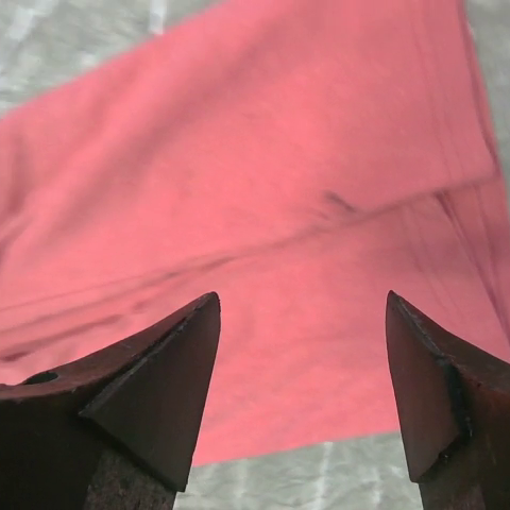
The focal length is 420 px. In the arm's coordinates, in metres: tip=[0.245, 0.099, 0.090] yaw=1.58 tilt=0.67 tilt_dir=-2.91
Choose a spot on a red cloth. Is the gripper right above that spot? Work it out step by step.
Red cloth: pixel (284, 156)
Where the gripper would land: (333, 254)
Offset right in the picture ≈ -0.027 m
Offset up in the picture ≈ 0.052 m
Picture right, in the arm's axes = (cos(yaw), sin(yaw)) = (cos(1.58), sin(1.58)) = (-0.009, 1.000)
Picture up, in the arm's axes = (-sin(yaw), cos(yaw)) = (-1.000, -0.009)
Move = offset right × picture right + offset up × picture up = -0.027 × (-0.009, 1.000) + 0.052 × (-1.000, -0.009) = (-0.052, -0.027) m
Goal = tip + move = (0.245, 0.099) + (-0.052, -0.027) = (0.193, 0.072) m
Length of the move = √((-0.052)² + (-0.027)²) = 0.059 m
Lined up (within 0.02 m)? 0.059 ≥ 0.02, so no
